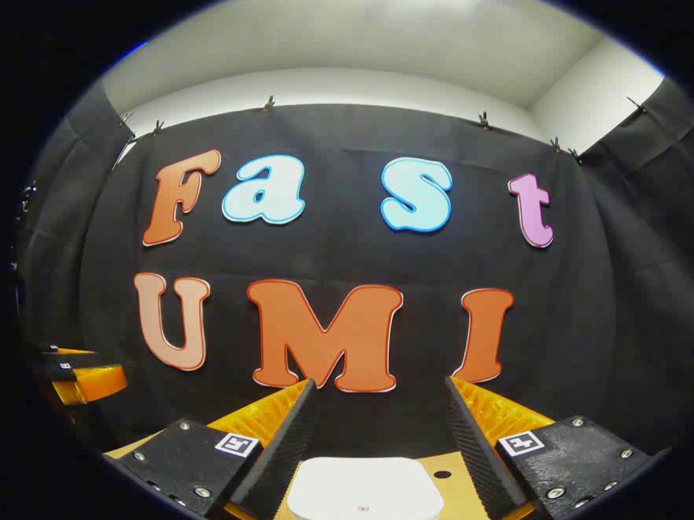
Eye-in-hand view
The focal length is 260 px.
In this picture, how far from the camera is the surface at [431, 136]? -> Seen from the camera, the surface at [431, 136] lies at a depth of 26.9 inches.
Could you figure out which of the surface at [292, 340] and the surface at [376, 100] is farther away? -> Of the pair the surface at [292, 340] and the surface at [376, 100], the one farther out is the surface at [376, 100].
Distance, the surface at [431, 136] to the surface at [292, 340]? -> Taking depth into account, the surface at [431, 136] and the surface at [292, 340] are 30.3 inches apart.
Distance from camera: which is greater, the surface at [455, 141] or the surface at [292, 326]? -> Between the surface at [455, 141] and the surface at [292, 326], the one lying at greater depth is the surface at [455, 141].
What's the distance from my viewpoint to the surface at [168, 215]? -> The image puts the surface at [168, 215] at a depth of 22.3 inches.
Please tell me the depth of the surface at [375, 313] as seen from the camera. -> The distance from the camera to the surface at [375, 313] comes out to 20.4 inches.
